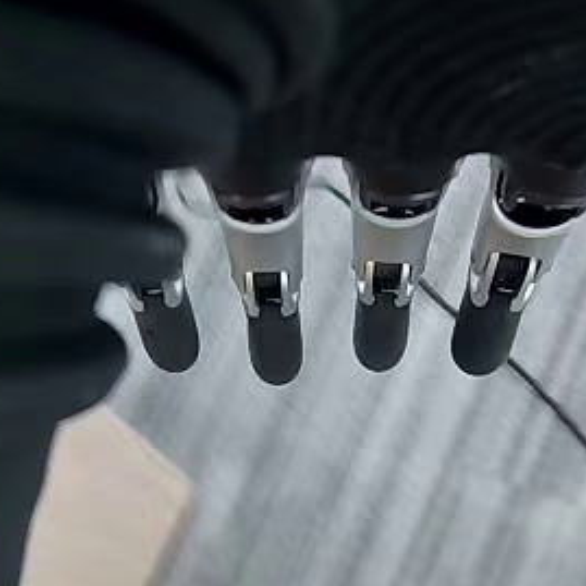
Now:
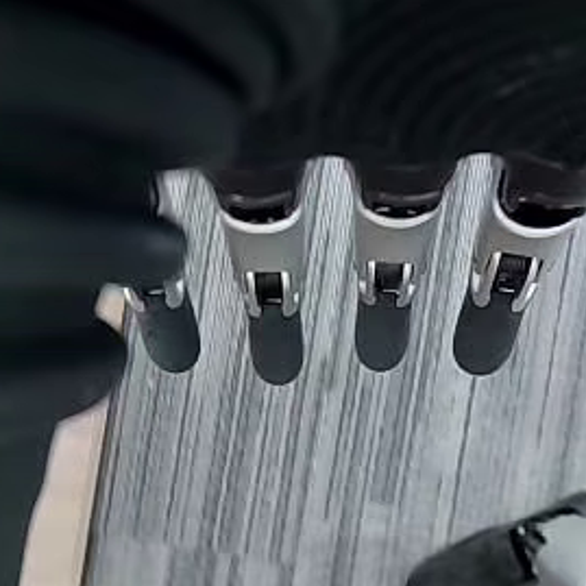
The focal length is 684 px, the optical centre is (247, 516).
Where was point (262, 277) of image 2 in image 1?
on the gripper
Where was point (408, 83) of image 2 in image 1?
on the gripper
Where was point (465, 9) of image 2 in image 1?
on the gripper
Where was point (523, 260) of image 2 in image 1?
on the gripper
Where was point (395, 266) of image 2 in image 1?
on the gripper
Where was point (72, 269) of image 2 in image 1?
on the gripper
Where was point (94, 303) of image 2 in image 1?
on the gripper
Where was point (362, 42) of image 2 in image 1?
on the gripper
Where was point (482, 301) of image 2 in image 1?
on the gripper
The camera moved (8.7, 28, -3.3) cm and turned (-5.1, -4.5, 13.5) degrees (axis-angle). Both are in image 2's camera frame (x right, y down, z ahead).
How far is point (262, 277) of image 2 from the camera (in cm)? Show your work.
Match in image 1: it moves with the camera, so can't triangulate
Depth by eye ~ 16.0 cm
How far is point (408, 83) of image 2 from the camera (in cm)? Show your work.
Match in image 1: it moves with the camera, so can't triangulate
Depth by eye ~ 7.0 cm
